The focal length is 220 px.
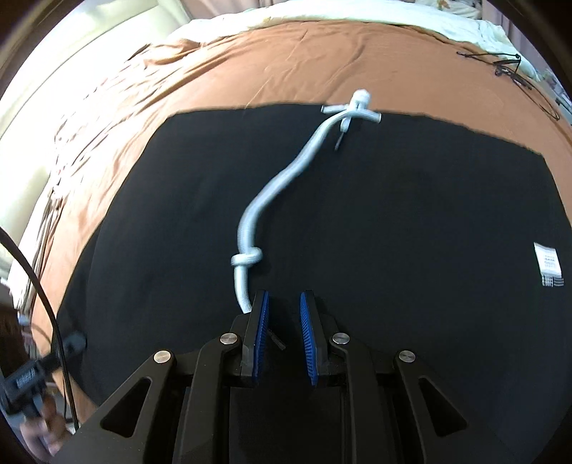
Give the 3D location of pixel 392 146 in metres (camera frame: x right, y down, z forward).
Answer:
(0.085, -0.070, 0.147)

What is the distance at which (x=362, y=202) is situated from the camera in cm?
13.6

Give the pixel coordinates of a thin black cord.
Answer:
[508, 62]

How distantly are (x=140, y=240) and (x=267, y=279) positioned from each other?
4.37 inches

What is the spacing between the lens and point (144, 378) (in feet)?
0.169

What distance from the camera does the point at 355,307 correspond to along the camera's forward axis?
11.7 cm

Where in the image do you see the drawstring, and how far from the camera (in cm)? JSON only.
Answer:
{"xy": [279, 186], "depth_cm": 14.5}

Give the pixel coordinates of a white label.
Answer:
(549,264)

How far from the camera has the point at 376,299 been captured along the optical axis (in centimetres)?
11.6

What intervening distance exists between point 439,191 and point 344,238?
0.262 ft

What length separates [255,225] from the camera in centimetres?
14.2

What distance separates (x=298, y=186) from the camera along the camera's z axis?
14.8 cm

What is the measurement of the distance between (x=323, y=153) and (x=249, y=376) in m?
0.148

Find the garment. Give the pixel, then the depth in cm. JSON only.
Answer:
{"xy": [393, 214], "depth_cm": 12.9}

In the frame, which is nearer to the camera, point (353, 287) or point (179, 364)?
point (179, 364)

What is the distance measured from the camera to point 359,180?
0.142 metres

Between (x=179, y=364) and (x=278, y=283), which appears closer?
(x=179, y=364)

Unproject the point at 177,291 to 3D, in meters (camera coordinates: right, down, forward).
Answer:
(-0.071, 0.037, 0.138)

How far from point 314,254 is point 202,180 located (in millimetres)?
106

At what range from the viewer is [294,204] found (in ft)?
0.473

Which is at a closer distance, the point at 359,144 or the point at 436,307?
the point at 436,307

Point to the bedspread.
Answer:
(286, 64)
